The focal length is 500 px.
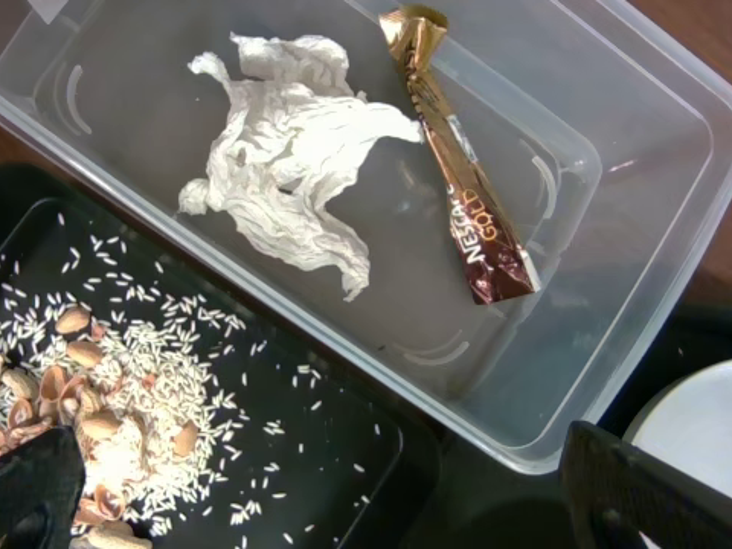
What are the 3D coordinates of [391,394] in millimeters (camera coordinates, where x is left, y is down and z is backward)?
(-14, 69, -288)

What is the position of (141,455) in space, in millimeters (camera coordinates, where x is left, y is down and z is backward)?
(120, 97, -254)

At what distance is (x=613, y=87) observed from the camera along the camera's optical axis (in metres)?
0.251

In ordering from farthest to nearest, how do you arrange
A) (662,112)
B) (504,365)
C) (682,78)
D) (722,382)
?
(722,382)
(504,365)
(662,112)
(682,78)

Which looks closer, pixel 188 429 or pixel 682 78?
pixel 682 78

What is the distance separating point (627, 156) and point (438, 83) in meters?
0.115

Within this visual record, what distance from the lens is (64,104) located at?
0.859ft

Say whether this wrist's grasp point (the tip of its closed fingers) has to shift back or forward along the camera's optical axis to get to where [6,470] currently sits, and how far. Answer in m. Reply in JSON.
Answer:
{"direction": "back", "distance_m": 0.025}

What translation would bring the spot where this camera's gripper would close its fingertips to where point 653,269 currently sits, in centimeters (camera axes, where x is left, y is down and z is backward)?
(-13.1, -3.6, -12.7)

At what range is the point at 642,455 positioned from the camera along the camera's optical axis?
0.264 ft

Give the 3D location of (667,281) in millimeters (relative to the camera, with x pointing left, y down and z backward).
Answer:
(-123, 3, -212)

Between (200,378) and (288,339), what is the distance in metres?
0.054

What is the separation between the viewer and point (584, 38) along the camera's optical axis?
23.5 centimetres

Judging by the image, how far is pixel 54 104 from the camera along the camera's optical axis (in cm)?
26.0

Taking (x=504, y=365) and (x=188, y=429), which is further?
(x=504, y=365)

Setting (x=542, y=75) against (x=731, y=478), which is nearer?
(x=542, y=75)

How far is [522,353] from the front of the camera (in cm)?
27.8

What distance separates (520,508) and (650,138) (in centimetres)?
21.8

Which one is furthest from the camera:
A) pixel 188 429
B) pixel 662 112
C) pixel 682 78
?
pixel 188 429

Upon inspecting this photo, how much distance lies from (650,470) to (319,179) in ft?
0.678

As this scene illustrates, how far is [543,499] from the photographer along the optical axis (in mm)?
303

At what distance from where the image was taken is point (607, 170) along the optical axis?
309 millimetres

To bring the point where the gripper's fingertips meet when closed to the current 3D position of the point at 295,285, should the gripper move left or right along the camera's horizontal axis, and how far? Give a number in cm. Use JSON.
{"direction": "left", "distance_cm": 3.2}

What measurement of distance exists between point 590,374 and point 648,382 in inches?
5.54

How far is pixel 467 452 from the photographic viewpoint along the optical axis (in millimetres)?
296

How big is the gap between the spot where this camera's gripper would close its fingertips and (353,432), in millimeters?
198

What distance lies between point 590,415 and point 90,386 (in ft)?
0.792
